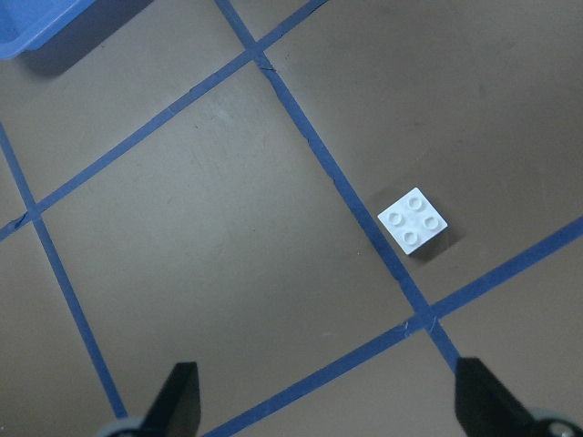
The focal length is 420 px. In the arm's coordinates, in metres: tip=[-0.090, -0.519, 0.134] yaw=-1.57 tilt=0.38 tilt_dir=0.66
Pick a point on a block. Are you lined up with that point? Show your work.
Block: at (412, 218)
Going straight down, the gripper lands at: (359, 336)
Offset right in the picture ≈ 0.040 m
Offset up in the picture ≈ 0.075 m
Picture right, in the arm's axes = (cos(yaw), sin(yaw)) = (cos(-1.57), sin(-1.57)) = (0.001, -1.000)
Picture up, in the arm's axes = (-sin(yaw), cos(yaw)) = (1.000, 0.001)
Move = offset right × picture right + offset up × picture up = 0.040 × (0.001, -1.000) + 0.075 × (1.000, 0.001) = (0.075, -0.040) m
Goal = tip + move = (-0.090, -0.519) + (0.075, -0.040) = (-0.015, -0.559) m
Length of the move = √(0.075² + (-0.040)²) = 0.085 m
Lined up (within 0.02 m)? 0.085 ≥ 0.02, so no
